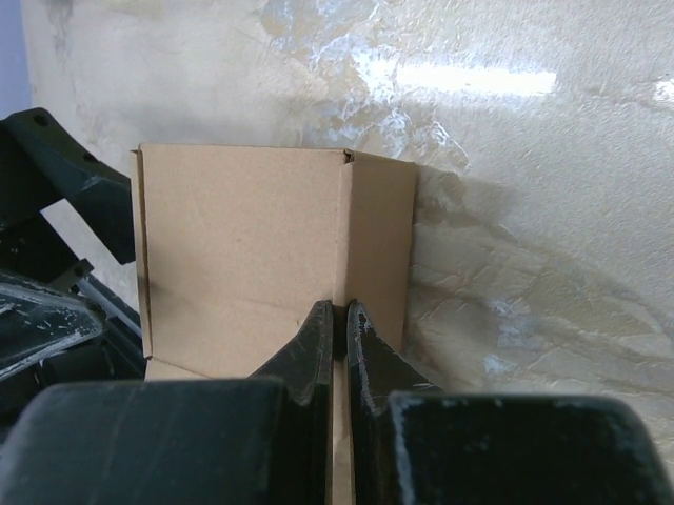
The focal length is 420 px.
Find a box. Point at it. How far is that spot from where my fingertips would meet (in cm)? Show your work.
Where the fingertips would meet: at (341, 308), depth ≈ 14.9 cm
Box: at (251, 234), depth ≈ 15.7 cm
Ahead = object depth - fingertip depth = 15.7 - 14.9 = 0.8 cm
Right of the fingertips ≈ -3.4 cm
Down from the fingertips ≈ -2.7 cm
Total distance = sqrt(ahead^2 + right^2 + down^2) = sqrt(0.8^2 + (-3.4)^2 + (-2.7)^2) = 4.4 cm
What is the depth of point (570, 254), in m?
0.152
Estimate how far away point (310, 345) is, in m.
0.098
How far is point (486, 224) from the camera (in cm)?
17.2
